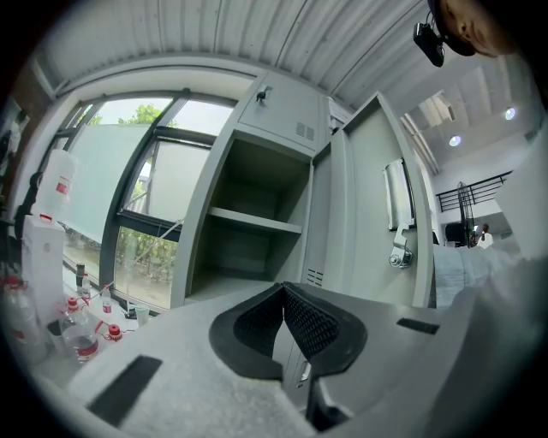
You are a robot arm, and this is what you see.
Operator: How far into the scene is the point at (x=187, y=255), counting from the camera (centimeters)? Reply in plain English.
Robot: The camera sees the point at (x=187, y=255) at a depth of 22 cm.
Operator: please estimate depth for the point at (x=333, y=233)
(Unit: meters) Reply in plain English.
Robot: The point at (x=333, y=233) appears at a camera distance of 0.21 m.
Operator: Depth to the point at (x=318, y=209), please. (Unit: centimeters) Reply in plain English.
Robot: From the lens, the point at (x=318, y=209) is about 31 cm away.
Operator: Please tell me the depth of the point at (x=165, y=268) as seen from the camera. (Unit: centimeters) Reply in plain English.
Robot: The point at (x=165, y=268) is at a depth of 77 cm.
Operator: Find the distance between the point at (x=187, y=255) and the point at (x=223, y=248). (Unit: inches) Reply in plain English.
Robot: The point at (x=187, y=255) and the point at (x=223, y=248) are 16 in apart.
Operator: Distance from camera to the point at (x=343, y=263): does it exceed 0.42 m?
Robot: No.
